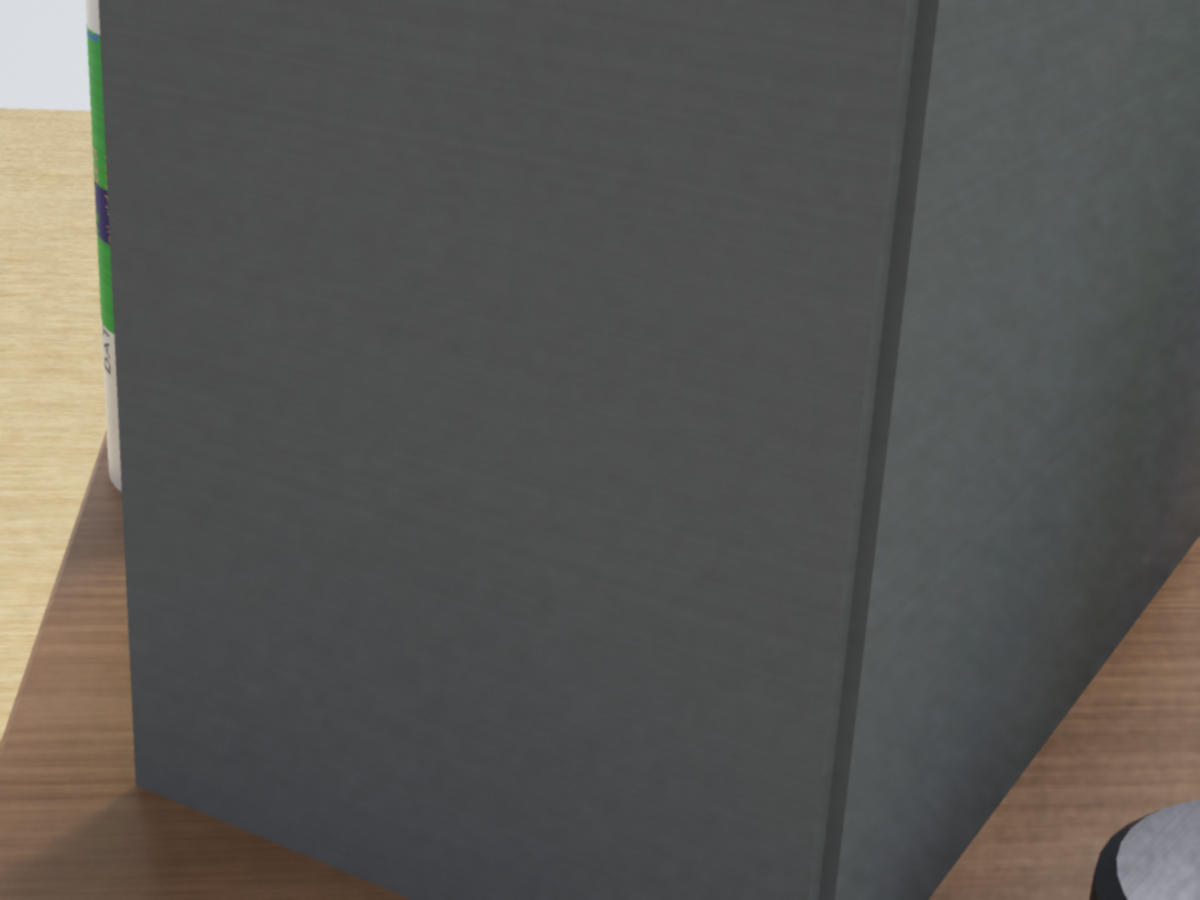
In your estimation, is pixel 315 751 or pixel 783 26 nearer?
pixel 783 26

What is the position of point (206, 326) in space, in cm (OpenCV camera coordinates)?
(-8.7, -2.7, 41.7)

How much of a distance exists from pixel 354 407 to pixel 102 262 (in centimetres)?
25.2

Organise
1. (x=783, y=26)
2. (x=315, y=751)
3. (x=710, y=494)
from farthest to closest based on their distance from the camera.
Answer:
1. (x=315, y=751)
2. (x=710, y=494)
3. (x=783, y=26)

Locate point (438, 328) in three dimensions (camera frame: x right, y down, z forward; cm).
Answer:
(-3.3, -2.5, 38.4)

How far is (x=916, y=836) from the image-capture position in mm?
426

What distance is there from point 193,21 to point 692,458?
0.460 feet

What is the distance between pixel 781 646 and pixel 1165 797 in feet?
0.598

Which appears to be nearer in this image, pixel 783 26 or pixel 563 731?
pixel 783 26

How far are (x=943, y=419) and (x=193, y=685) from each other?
0.195 meters

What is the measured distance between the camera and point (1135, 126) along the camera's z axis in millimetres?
449

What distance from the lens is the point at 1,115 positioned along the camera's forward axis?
16.075 feet

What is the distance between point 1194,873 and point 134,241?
10.57 inches

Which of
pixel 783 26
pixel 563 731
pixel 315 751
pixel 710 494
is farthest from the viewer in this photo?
pixel 315 751

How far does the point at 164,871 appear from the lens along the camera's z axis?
443 mm

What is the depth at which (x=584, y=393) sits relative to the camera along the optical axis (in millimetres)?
370

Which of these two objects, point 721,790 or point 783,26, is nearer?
point 783,26

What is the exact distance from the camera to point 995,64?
0.349 m

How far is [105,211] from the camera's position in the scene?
61.0 cm

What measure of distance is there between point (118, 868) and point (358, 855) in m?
0.057

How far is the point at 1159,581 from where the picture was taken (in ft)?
2.006

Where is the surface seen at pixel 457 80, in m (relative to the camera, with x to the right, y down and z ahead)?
(-0.027, -0.071, 0.363)

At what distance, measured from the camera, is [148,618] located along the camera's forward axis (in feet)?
1.494
